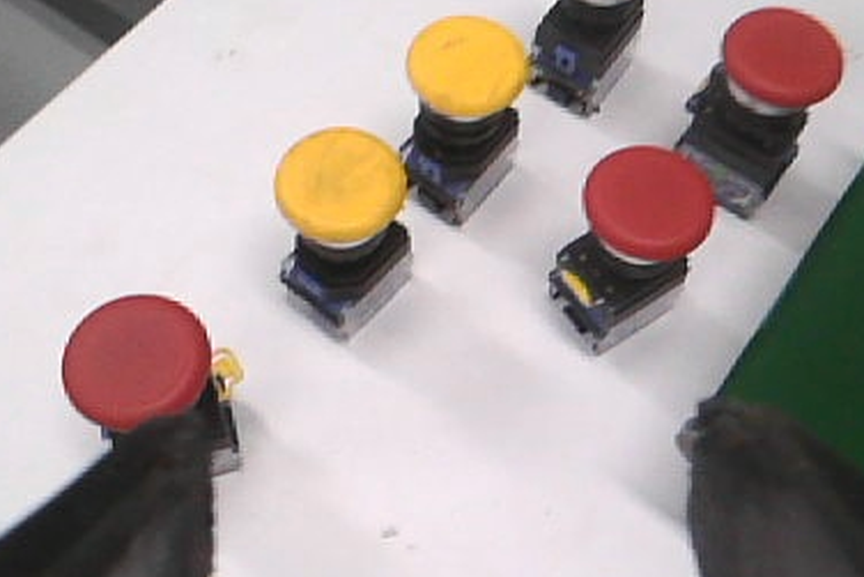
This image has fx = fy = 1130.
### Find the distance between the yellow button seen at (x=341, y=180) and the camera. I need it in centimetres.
32.5 cm

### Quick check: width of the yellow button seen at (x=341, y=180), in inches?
1.5 in

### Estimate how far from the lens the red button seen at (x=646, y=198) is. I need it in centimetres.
32.7 cm

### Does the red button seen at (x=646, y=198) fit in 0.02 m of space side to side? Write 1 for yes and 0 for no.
0

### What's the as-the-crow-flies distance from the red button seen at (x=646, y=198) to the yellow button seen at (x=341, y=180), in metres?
0.088 m

